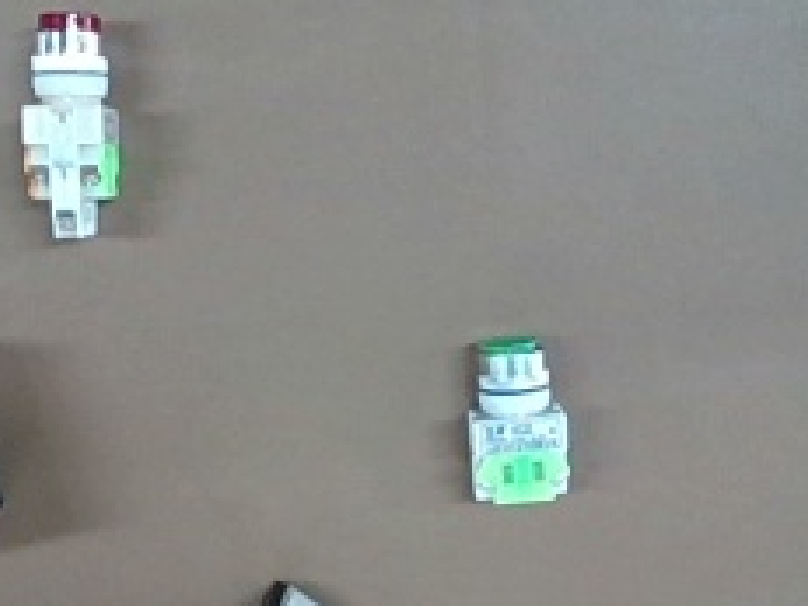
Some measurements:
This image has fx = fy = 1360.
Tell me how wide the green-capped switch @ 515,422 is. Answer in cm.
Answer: 4.0 cm.
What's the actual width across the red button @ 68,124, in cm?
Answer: 3.8 cm.
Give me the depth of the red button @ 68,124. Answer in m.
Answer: 0.503 m.
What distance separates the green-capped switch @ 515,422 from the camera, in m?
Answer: 0.534 m.
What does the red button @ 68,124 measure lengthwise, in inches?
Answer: 3.3 in.
